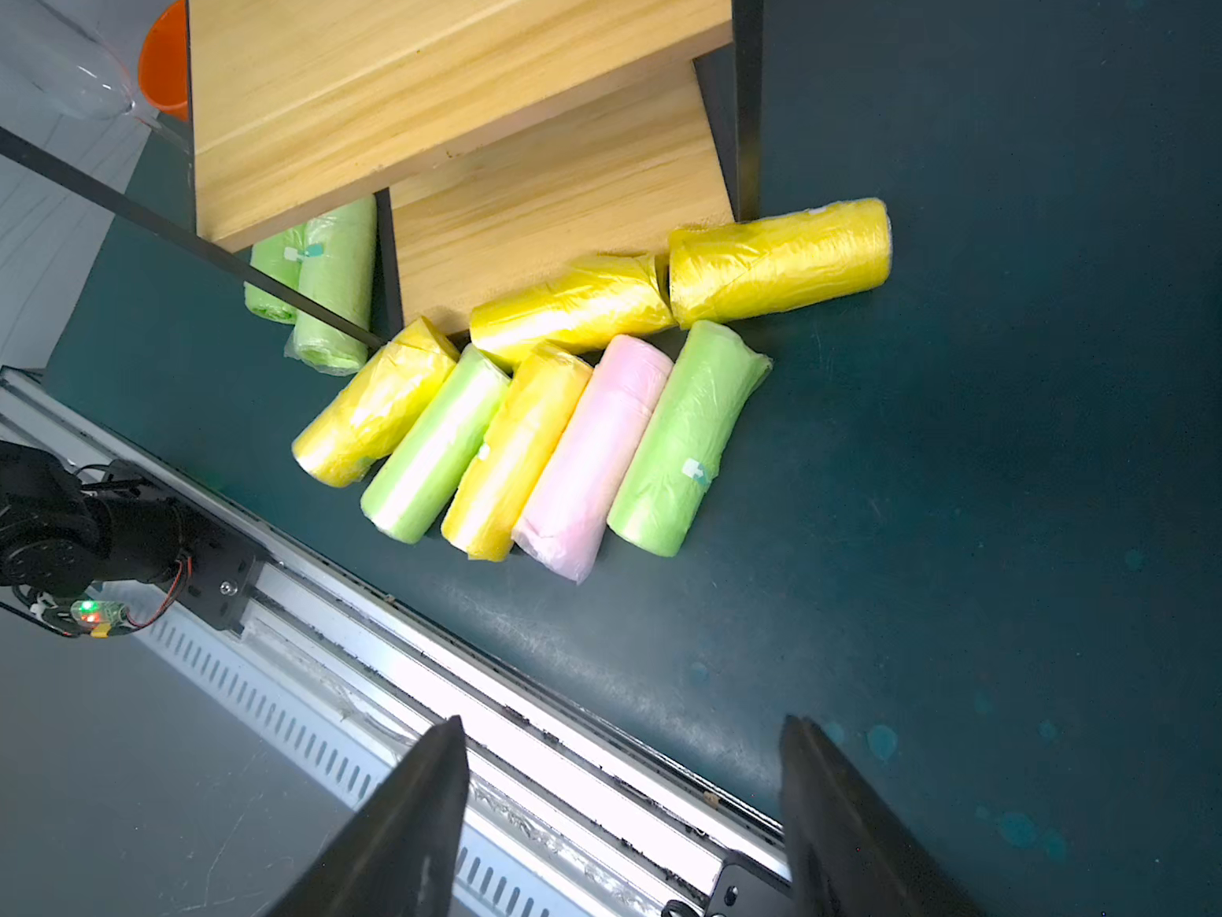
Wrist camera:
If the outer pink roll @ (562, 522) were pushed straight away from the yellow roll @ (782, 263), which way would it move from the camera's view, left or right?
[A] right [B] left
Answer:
B
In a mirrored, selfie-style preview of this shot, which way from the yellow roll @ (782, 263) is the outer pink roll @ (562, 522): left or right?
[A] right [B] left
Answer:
A
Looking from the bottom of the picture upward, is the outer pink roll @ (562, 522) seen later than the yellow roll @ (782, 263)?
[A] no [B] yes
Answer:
A
